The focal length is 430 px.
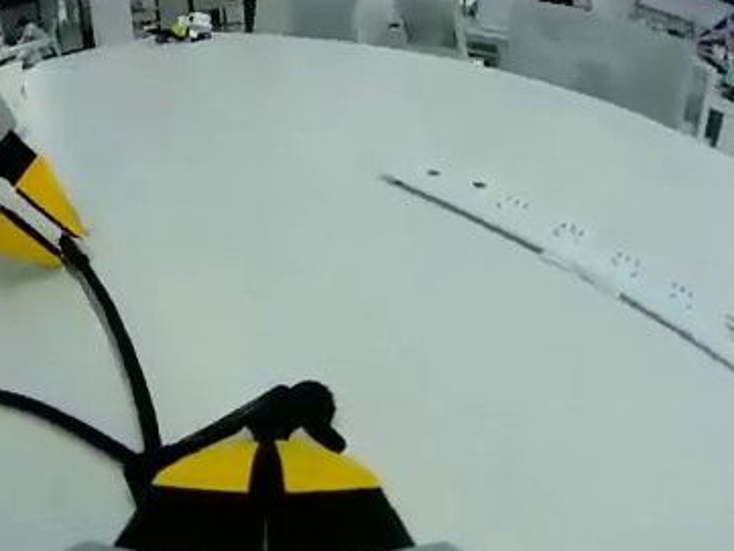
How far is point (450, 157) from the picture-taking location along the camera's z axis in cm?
33.4

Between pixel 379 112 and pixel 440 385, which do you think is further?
pixel 379 112

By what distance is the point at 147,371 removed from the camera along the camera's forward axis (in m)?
0.142

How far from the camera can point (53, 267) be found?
18.1 cm

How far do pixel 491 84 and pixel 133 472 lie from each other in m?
0.695

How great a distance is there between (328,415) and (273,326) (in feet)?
0.168

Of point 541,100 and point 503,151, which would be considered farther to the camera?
point 541,100

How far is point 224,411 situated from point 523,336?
12.4cm

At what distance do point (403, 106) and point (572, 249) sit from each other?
29.7 centimetres

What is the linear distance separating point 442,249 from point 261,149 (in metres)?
0.182

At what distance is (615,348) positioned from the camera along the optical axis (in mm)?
173

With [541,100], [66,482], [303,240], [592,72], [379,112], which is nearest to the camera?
[66,482]

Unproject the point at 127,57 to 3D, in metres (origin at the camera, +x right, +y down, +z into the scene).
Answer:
(-0.602, -0.572, 0.882)

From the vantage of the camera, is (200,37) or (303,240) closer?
(303,240)

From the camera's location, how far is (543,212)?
266 millimetres

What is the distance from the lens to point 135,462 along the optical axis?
10.8 centimetres

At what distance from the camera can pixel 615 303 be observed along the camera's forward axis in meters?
0.199

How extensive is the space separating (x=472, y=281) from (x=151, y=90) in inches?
21.56

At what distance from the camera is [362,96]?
0.491 meters

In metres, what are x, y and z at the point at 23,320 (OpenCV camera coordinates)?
(-0.153, 0.025, 0.148)

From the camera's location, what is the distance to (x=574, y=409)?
0.146 meters

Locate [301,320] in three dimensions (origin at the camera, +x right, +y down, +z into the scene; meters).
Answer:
(-0.026, 0.019, 0.175)

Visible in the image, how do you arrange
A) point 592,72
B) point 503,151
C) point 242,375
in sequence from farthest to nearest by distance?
1. point 592,72
2. point 503,151
3. point 242,375
